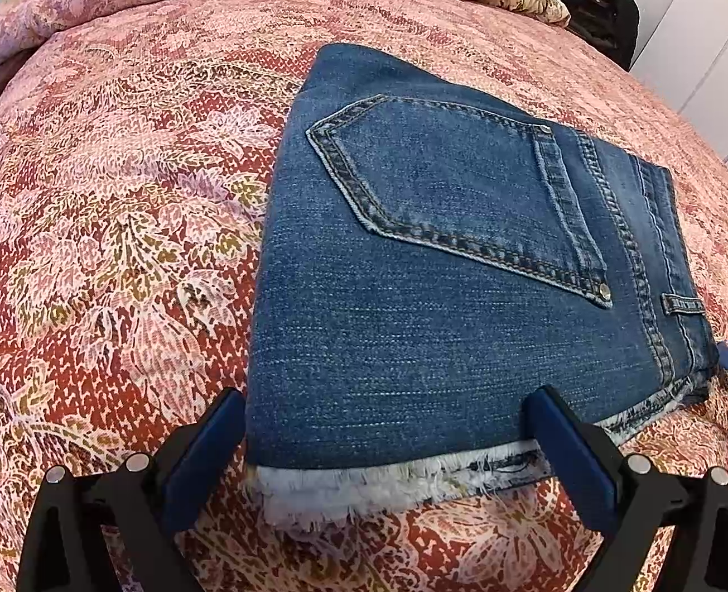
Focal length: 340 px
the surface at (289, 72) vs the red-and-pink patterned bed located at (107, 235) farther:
The surface at (289, 72)
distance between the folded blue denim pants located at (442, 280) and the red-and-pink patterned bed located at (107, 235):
14 centimeters
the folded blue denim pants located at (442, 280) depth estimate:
11 centimeters
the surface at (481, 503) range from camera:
9 centimeters
